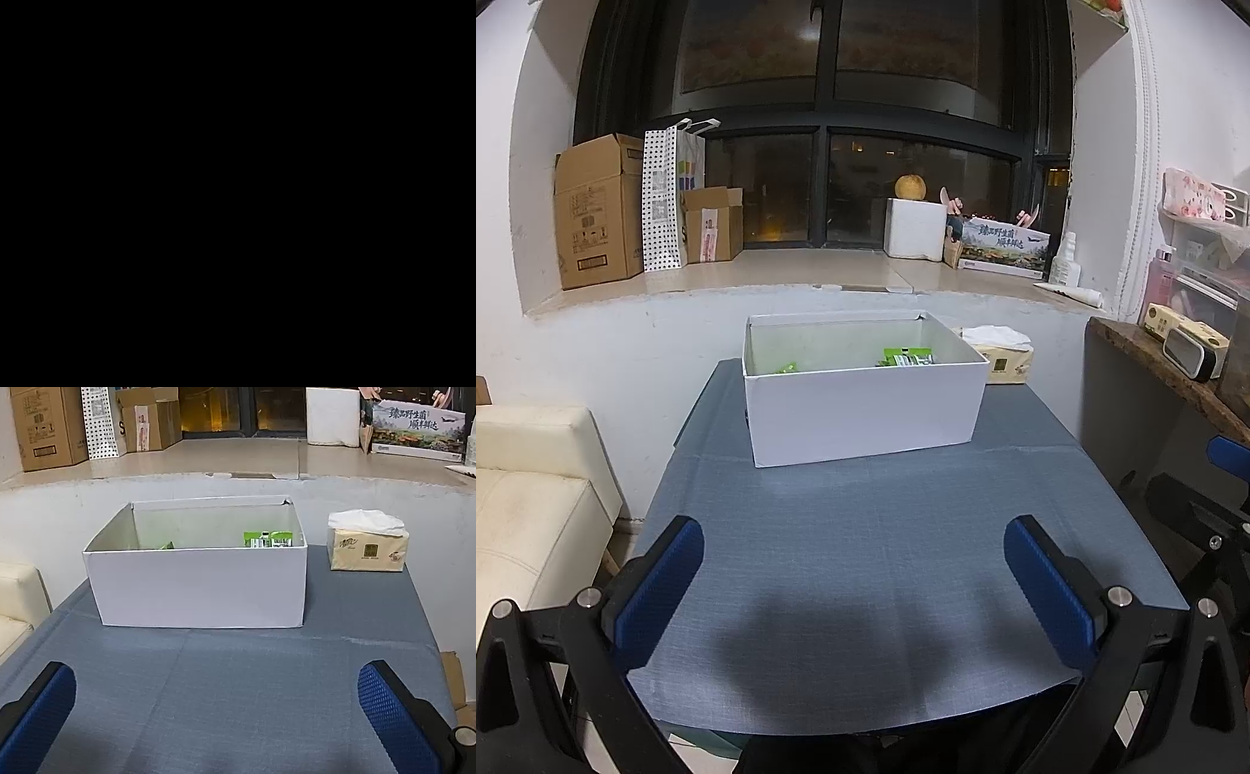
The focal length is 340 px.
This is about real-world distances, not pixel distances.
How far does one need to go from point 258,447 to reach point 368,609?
654 millimetres

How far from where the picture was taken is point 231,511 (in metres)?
0.58

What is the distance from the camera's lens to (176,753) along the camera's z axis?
0.30 metres

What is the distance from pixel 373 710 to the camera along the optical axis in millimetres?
105

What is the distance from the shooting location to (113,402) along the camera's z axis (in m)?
0.91

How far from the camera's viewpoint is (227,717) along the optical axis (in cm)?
33.7

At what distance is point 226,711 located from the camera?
0.34 m

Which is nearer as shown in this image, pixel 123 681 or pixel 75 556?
pixel 123 681

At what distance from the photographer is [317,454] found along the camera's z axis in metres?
0.85

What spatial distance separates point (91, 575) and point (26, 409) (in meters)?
0.84

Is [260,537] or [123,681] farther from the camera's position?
[260,537]

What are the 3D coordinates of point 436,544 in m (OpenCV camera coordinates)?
(0.451, -0.076, 0.679)

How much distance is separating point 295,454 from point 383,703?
0.85 meters

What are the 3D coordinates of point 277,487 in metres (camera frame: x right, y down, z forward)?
(0.082, -0.191, 0.685)

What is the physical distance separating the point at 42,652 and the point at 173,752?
0.25 metres

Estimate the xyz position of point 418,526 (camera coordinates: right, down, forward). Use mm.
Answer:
(396, -112, 668)

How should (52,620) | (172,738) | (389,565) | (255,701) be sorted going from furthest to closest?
(389,565), (52,620), (255,701), (172,738)

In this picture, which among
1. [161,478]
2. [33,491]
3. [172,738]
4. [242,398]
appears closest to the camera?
[172,738]

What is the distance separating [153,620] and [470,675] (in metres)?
0.96

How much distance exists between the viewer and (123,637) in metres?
0.45

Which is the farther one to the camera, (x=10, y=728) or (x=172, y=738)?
(x=172, y=738)

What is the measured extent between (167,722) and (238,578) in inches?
7.45

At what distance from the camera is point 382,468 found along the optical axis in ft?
2.38
